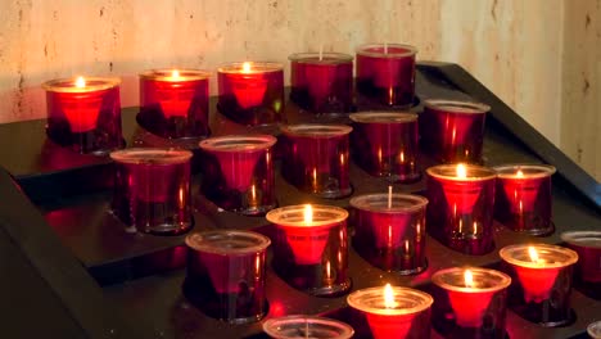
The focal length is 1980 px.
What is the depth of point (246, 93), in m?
1.727
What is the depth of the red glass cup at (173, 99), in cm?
167.2
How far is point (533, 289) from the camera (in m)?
1.631
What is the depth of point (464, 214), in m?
1.673
